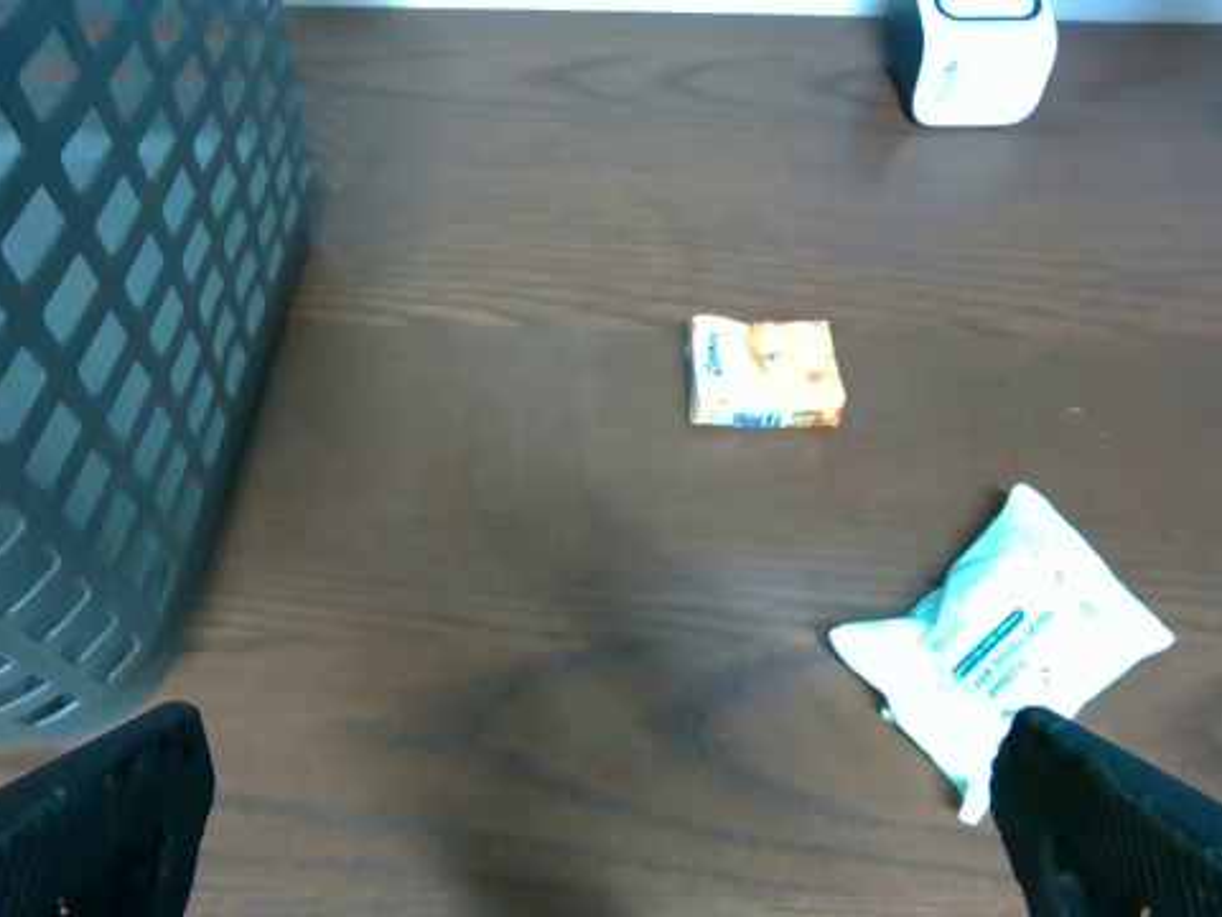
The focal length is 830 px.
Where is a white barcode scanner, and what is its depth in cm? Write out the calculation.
Location: (966, 47)
Edge pixels: (887, 63), (1052, 63)
Apparent size = 1052 - 887 = 165 px
True size ≈ 11.0 cm
Depth = focal length * true size / apparent size = 830 * 11.0 / 165 = 55.3 cm
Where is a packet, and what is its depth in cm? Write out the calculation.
Location: (1029, 632)
Edge pixels: (902, 729), (1094, 553)
Apparent size = sqrt((1094 - 902)^2 + (729 - 553)^2) = 260 px
True size ≈ 11.0 cm
Depth = focal length * true size / apparent size = 830 * 11.0 / 260 = 35.1 cm
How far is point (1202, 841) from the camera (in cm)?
6.4
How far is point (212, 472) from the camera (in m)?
0.346
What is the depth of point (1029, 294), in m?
0.474
